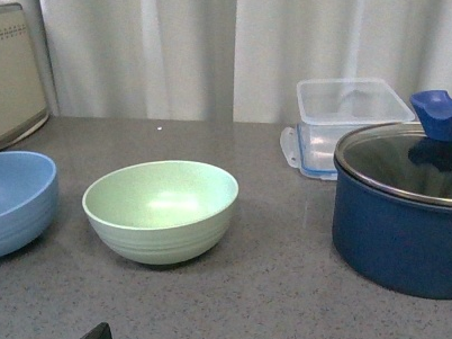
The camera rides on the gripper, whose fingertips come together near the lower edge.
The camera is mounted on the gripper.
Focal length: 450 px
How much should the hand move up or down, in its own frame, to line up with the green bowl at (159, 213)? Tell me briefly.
You'd move 133 mm down.

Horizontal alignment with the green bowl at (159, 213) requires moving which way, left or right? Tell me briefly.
Left for the green bowl at (159, 213).

